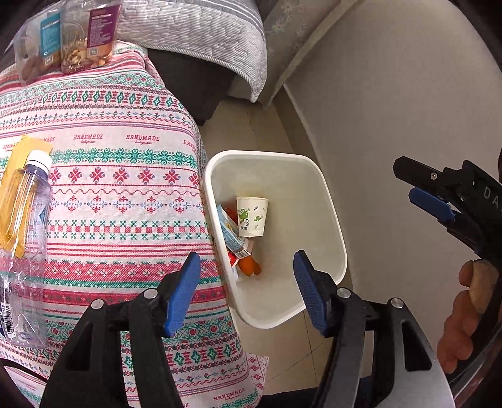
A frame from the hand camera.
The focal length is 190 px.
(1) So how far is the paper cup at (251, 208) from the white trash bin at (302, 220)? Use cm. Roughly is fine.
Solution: Somewhere around 11 cm.
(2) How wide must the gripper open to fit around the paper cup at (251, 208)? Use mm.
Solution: Something like 61 mm.
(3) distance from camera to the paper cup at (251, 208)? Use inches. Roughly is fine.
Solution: It's roughly 16 in from the lens.
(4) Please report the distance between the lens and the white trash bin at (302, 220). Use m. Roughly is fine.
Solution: 0.38 m, roughly.
